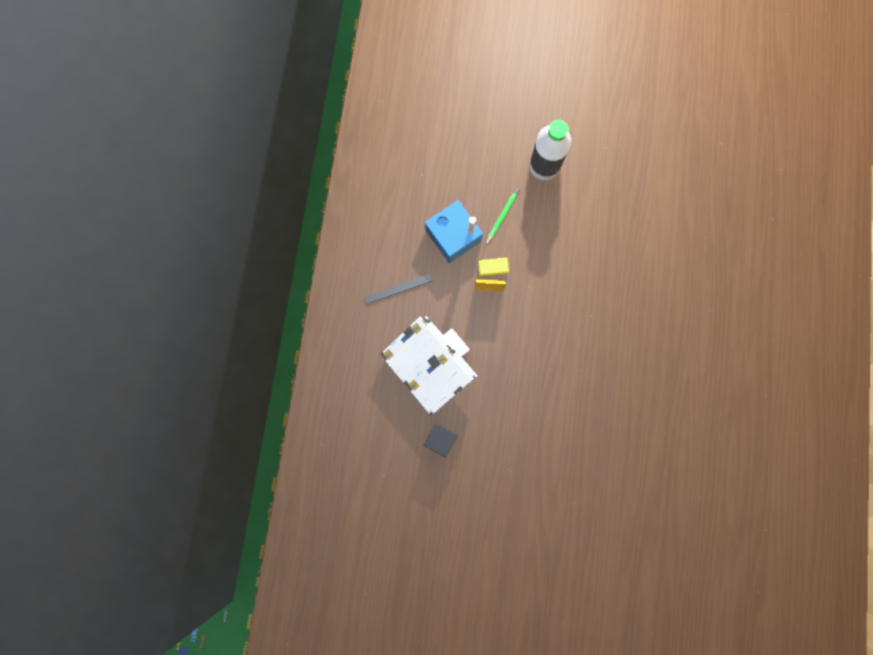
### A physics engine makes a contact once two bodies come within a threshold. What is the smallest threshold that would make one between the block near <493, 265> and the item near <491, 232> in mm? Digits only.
33

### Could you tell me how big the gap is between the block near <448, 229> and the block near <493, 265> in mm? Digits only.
27

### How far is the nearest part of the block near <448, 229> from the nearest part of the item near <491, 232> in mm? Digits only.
9

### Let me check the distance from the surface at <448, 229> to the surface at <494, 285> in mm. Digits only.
124

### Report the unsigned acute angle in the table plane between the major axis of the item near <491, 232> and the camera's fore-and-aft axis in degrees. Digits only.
31

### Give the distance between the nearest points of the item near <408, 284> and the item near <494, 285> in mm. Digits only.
76

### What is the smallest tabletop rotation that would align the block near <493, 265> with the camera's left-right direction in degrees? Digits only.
5

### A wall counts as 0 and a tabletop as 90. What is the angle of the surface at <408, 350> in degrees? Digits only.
67

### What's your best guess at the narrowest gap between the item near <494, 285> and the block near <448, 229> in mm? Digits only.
50

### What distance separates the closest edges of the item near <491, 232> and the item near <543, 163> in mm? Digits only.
39

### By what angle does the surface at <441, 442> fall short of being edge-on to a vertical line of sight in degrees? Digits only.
90

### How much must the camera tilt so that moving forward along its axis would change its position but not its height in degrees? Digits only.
80

